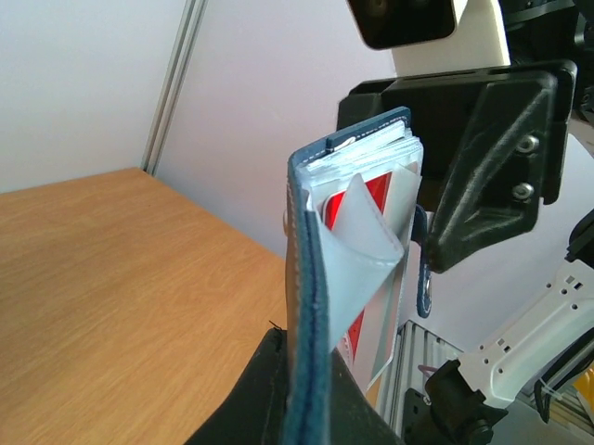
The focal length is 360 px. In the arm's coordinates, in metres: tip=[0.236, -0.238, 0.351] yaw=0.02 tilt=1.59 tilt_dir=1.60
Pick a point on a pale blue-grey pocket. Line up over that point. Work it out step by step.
Pale blue-grey pocket: pixel (367, 243)
Spot straight below the gripper: (296, 348)
Gap right in the image ≈ 0.007 m
Gap up in the image ≈ 0.013 m
Image right, in the arm's axes = (cos(yaw), sin(yaw)) = (cos(0.02), sin(0.02)) = (1.000, 0.020)
Image up, in the arm's axes = (-sin(yaw), cos(yaw)) = (-0.020, 1.000)
Move = gap right · image right + gap up · image up = 0.007 · (1.000, 0.020) + 0.013 · (-0.020, 1.000) = (0.007, 0.013) m
New position = tip + move = (0.236, -0.238) + (0.007, 0.013) = (0.243, -0.225) m
Distance to move = √(0.007² + 0.013²) = 0.015 m
Lined up to begin with (within 0.02 m)? 0.015 < 0.02, so yes
